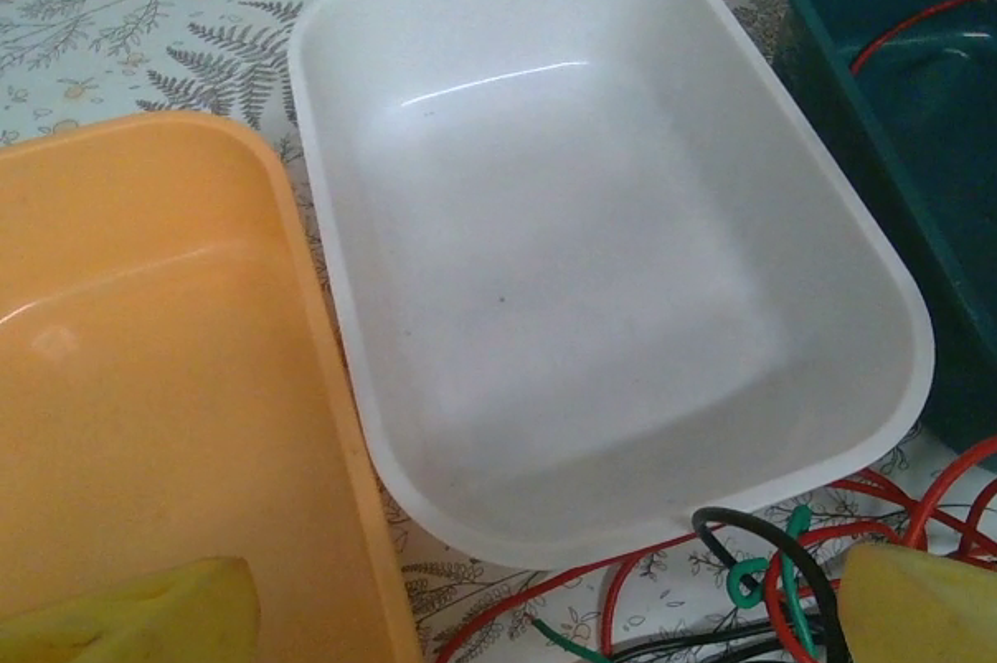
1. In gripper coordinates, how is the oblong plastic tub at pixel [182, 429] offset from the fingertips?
It's 132 millimeters left, 57 millimeters down and 129 millimeters forward in the gripper's frame.
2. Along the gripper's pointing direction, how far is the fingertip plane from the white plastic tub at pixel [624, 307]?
168 millimeters forward.
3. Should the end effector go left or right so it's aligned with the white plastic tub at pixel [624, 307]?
Right for the white plastic tub at pixel [624, 307].
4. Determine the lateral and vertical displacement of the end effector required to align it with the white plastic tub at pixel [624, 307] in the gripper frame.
The alignment correction needed for the white plastic tub at pixel [624, 307] in gripper coordinates is 34 millimeters right and 25 millimeters down.
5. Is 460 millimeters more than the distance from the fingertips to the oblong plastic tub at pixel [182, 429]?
yes
